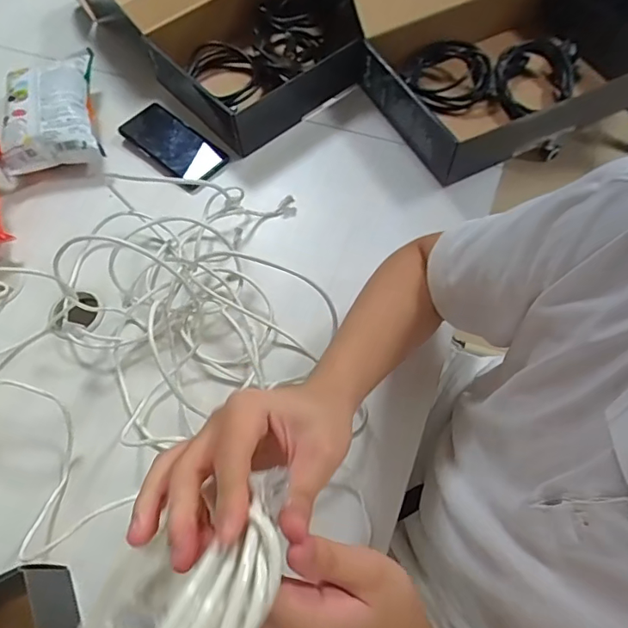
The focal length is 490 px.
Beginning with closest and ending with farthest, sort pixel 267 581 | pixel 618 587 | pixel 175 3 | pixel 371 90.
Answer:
pixel 267 581 → pixel 618 587 → pixel 371 90 → pixel 175 3

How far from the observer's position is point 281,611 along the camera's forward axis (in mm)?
248

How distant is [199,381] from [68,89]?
48.1 centimetres

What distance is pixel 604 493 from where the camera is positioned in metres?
0.27

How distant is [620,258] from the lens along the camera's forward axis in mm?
276

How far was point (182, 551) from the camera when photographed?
23.2cm

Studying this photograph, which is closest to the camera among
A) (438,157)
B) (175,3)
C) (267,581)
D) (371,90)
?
(267,581)

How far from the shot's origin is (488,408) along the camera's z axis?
17.08 inches

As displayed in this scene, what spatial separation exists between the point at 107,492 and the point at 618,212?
50.9cm

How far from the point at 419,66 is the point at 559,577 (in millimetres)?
692

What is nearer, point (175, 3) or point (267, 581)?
point (267, 581)

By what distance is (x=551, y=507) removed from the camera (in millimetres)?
304

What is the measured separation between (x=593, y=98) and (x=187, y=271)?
560mm

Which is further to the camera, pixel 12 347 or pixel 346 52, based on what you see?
pixel 346 52

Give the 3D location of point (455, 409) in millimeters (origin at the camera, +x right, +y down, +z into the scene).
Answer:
(167, 112, 581)

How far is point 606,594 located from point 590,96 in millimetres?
596

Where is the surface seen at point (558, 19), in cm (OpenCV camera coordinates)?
(44.3, -53.3, 89.1)

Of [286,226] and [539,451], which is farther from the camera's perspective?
[286,226]

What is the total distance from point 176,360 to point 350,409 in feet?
0.98

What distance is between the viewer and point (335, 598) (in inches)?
10.14

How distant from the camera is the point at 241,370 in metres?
0.56

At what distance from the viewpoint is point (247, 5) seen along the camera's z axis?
30.09 inches

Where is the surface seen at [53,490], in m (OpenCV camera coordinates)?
(-0.271, 0.184, 0.513)
